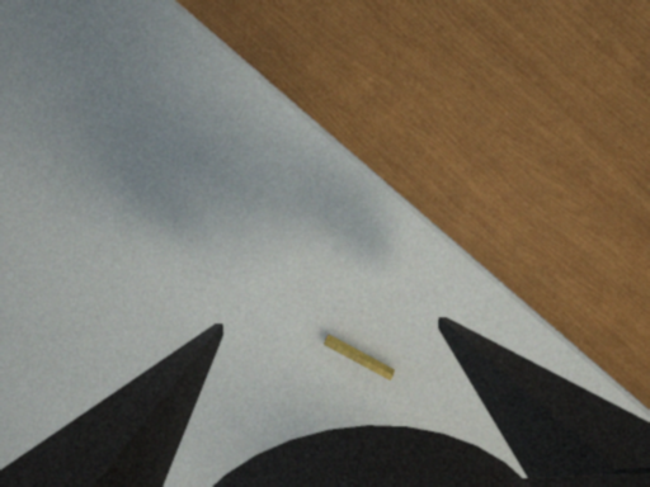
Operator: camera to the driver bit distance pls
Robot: About 16.7 centimetres.
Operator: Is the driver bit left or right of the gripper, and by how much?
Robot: 1.6 centimetres to the right.
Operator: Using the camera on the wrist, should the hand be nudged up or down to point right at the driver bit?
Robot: Down.
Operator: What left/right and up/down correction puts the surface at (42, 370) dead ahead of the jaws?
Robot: 17.9 centimetres to the left, 6.9 centimetres down.
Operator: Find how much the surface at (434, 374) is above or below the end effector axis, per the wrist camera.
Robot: 4.4 centimetres down.
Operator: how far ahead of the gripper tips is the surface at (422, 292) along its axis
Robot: About 3.3 centimetres.
